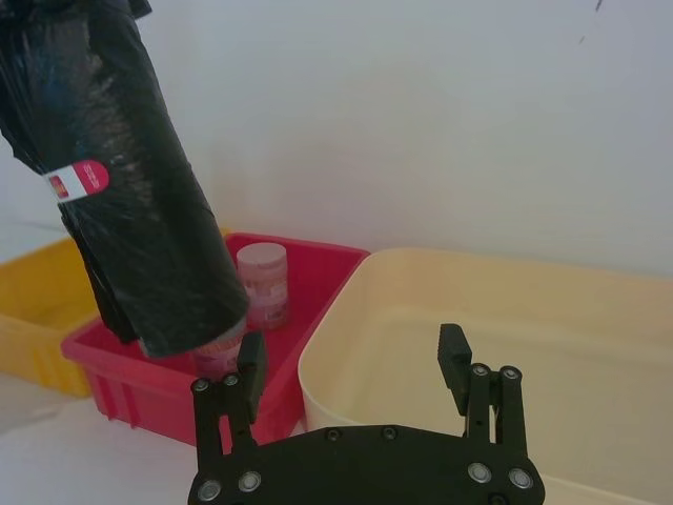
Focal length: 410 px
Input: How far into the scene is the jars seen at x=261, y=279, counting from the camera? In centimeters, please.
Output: It's roughly 39.7cm from the lens.
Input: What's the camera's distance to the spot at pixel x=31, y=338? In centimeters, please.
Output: Around 31.9cm.
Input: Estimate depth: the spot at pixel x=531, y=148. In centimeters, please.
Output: I'd estimate 41.1cm.
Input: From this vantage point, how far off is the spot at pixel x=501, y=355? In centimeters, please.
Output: It's about 39.1cm away.
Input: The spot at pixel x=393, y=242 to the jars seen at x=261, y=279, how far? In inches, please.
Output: It comes to 7.0in.
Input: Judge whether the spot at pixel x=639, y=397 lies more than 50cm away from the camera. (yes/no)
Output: no
